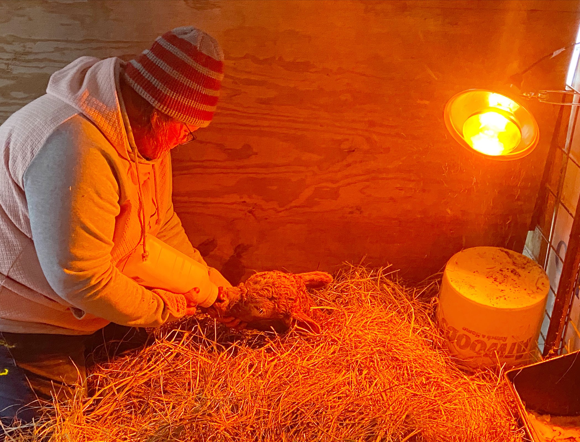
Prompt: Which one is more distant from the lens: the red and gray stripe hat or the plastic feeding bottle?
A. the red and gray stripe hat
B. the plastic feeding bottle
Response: B.

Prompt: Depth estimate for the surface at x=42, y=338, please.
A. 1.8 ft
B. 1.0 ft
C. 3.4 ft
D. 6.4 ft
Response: D.

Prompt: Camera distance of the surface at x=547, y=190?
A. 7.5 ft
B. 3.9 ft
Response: A.

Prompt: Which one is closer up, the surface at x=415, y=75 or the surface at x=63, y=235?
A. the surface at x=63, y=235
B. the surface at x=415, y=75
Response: A.

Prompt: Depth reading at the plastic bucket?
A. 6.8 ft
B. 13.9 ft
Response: A.

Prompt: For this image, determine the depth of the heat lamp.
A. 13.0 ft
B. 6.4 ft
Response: B.

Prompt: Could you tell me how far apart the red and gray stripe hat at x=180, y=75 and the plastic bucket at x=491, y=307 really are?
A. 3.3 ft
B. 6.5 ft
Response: A.

